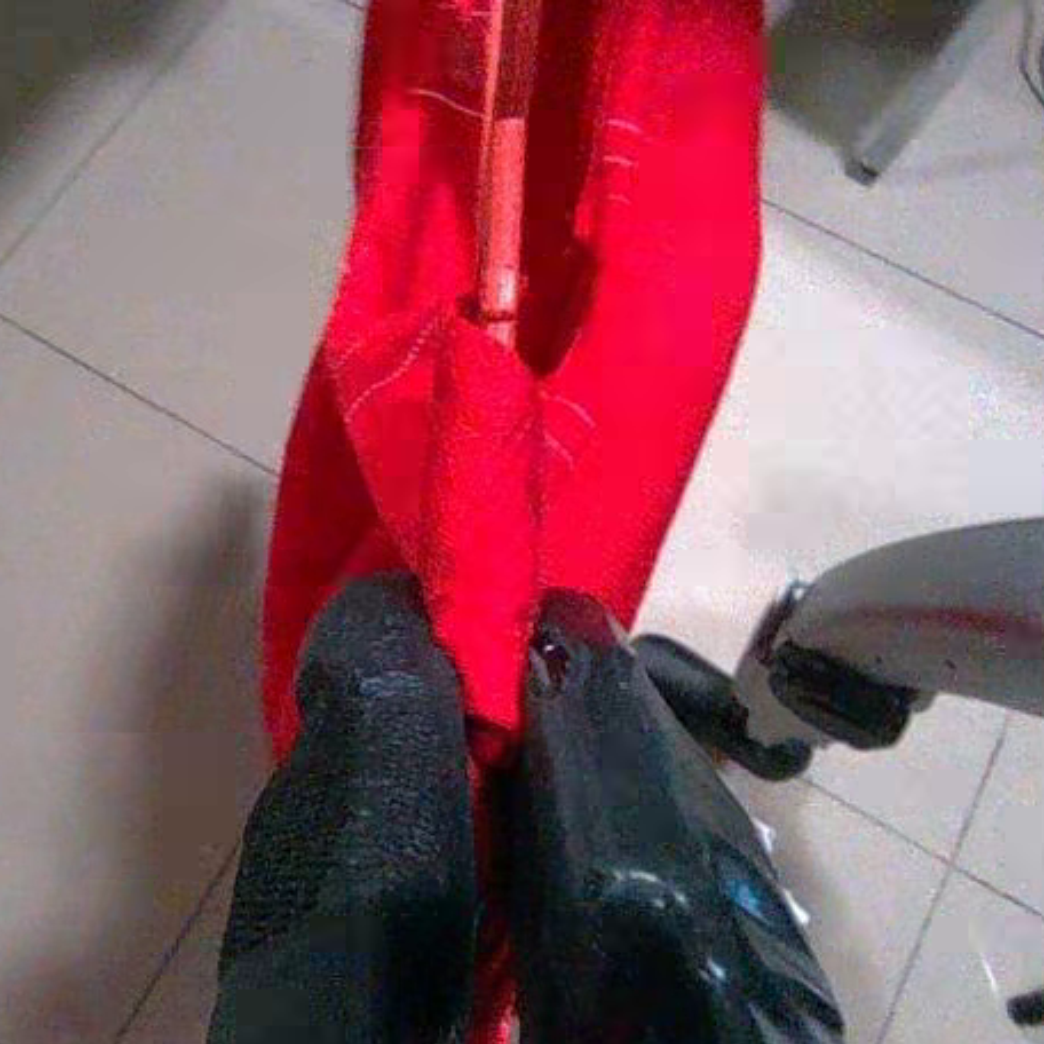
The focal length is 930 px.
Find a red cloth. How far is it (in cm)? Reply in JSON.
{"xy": [481, 468], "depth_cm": 8.0}
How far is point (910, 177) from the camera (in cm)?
101.8
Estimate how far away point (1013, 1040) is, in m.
0.793
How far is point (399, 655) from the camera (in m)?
0.071
